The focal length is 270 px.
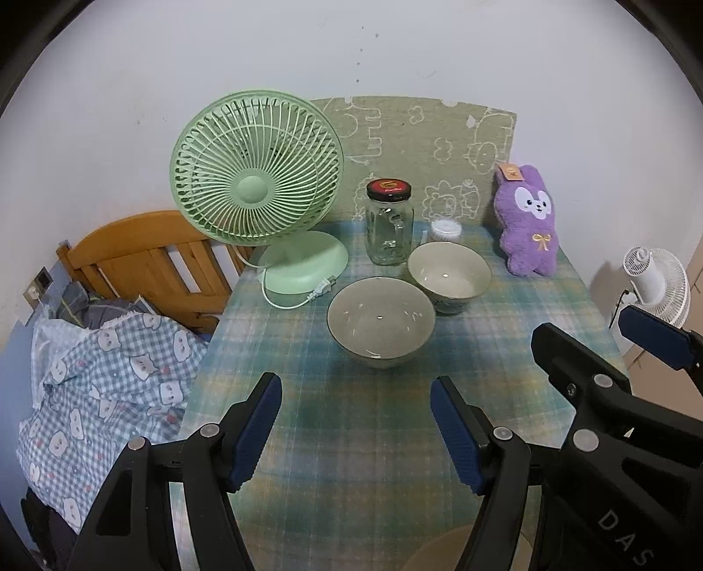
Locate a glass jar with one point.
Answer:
(389, 224)

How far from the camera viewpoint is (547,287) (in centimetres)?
41.1

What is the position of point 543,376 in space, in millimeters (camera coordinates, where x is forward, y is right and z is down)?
(299, 262, 98)

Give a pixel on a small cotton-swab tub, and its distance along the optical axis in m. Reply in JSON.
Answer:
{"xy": [446, 229], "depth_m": 0.420}

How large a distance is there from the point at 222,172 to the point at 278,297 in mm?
238

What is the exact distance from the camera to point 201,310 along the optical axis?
0.76 meters

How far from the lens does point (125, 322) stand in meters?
0.62

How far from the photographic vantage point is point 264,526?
0.21 m

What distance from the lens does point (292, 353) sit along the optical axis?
361mm

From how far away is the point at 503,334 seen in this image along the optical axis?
35.5cm

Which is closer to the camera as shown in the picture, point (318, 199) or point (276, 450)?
point (276, 450)

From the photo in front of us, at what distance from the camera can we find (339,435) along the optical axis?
281 millimetres

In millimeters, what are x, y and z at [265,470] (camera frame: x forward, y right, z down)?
(252, -101, 186)

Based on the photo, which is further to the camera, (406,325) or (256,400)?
(406,325)

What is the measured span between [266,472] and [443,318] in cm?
31.4

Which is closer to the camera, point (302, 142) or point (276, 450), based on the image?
point (302, 142)

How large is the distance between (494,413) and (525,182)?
1.373 feet

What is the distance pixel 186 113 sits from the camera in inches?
14.04

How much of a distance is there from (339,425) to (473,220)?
494mm

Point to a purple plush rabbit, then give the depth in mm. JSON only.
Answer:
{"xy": [527, 224], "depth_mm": 395}

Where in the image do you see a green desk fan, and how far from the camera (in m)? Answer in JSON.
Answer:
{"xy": [256, 189], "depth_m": 0.259}
